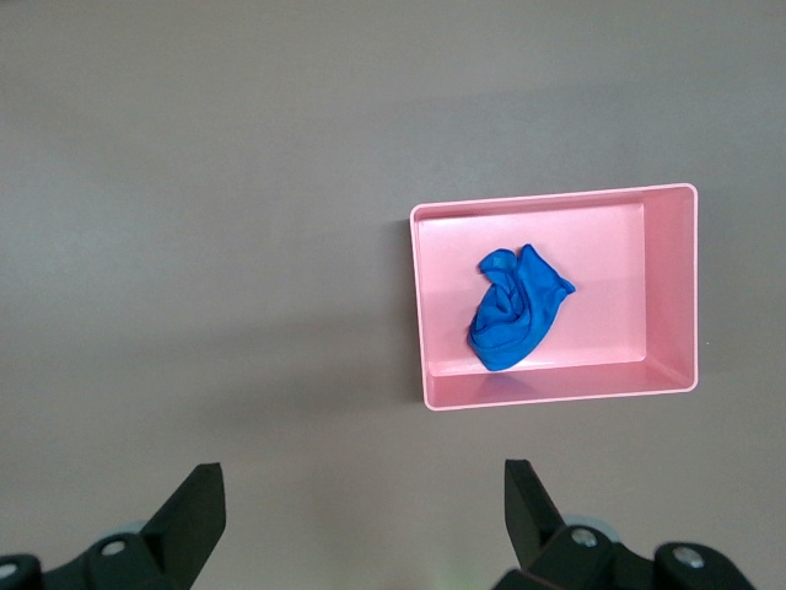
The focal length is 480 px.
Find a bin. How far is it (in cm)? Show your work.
Position in the image: (669, 282)
Endpoints: (418, 308), (696, 286)
Apparent span = sqrt((696 - 418)**2 + (308 - 286)**2) = 279 px
True span ~ 33.2 cm
Distance = focal length * true span / apparent span = 480 * 33.2 / 279 = 57.1 cm
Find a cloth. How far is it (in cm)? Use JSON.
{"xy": [516, 307], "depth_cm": 61.9}
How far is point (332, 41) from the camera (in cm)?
59.3
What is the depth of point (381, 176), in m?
0.617
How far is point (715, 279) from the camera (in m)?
0.625
